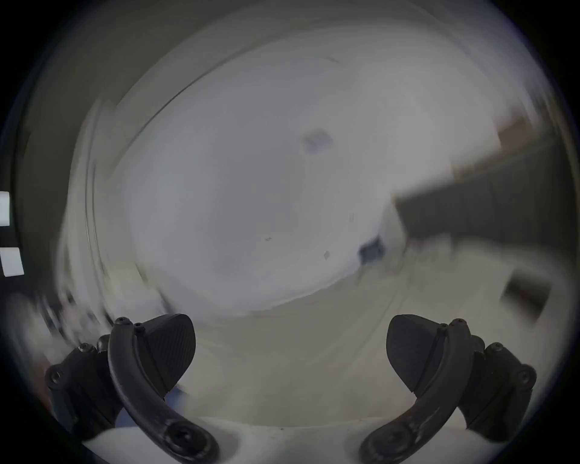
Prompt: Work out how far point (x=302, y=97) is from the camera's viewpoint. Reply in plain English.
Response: In camera coordinates, point (x=302, y=97) has a depth of 48.6 inches.

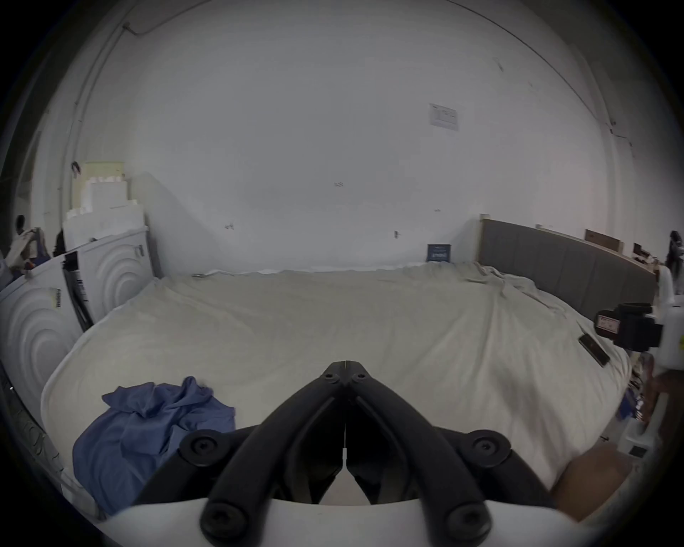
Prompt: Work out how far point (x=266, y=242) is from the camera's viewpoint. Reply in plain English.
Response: In camera coordinates, point (x=266, y=242) has a depth of 42.7 inches.

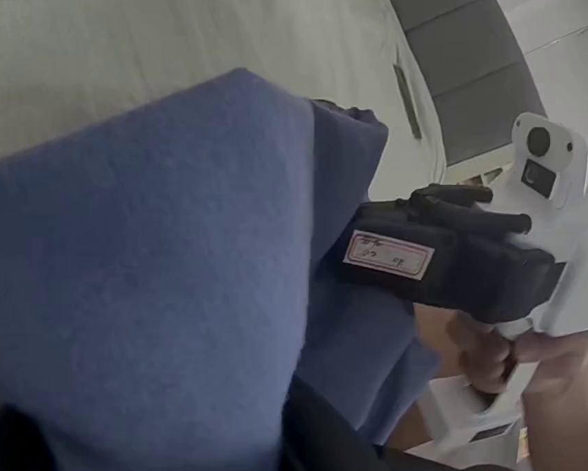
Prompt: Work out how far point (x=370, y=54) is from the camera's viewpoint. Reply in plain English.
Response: In camera coordinates, point (x=370, y=54) has a depth of 23.2 inches.

